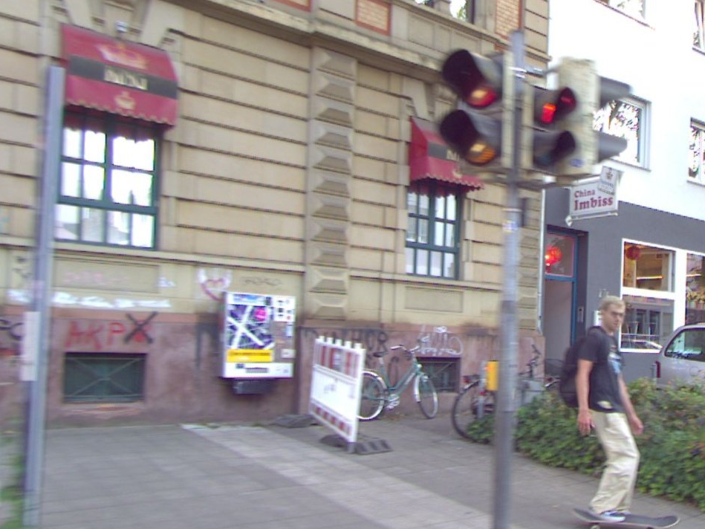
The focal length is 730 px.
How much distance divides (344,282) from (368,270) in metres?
0.44

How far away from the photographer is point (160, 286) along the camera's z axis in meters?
9.26

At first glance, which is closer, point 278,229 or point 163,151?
point 163,151

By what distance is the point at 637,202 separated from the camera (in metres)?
14.4

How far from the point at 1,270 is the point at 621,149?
667cm

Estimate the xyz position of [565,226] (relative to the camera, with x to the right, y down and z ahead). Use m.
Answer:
(4.05, -0.70, 13.59)

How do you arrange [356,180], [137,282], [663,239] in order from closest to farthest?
[137,282]
[356,180]
[663,239]

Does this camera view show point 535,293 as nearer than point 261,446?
No

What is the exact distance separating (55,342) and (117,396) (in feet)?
3.14

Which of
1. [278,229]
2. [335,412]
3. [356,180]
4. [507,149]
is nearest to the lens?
[507,149]

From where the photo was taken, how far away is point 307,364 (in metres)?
9.99

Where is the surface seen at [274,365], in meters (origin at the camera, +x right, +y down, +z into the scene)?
(-0.99, 1.26, 9.63)

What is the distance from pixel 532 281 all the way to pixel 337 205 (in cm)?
404

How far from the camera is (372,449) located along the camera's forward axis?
7717 mm

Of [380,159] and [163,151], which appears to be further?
[380,159]

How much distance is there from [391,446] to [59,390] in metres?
3.78

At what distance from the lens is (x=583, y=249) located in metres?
13.5

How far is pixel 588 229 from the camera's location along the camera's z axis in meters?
13.6

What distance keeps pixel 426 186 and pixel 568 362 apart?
21.4 feet

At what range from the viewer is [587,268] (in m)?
13.6

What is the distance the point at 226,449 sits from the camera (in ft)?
24.8

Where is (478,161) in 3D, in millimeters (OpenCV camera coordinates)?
(838, -652, 4839)

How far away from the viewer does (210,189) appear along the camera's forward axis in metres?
9.72
